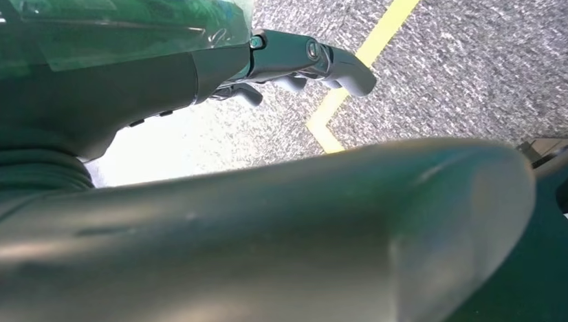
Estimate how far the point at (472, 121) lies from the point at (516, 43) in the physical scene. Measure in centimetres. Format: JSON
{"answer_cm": 12.8}

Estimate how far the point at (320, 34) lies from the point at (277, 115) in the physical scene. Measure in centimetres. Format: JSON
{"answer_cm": 23.5}

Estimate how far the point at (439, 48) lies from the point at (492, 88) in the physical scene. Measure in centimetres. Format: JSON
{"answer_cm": 11.2}

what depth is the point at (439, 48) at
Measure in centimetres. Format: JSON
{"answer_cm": 51.8}

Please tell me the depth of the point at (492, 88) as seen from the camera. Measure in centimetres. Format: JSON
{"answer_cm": 47.1}

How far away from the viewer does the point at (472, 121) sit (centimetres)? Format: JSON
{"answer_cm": 49.4}

